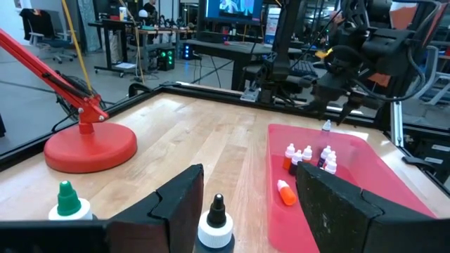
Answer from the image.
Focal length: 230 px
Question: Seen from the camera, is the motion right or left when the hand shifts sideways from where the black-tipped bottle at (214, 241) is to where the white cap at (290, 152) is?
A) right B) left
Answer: A) right

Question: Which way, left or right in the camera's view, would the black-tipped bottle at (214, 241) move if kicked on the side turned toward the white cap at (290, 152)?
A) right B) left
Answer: B) left

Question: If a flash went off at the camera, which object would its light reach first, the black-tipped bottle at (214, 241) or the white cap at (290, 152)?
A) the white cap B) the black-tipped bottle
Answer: B) the black-tipped bottle

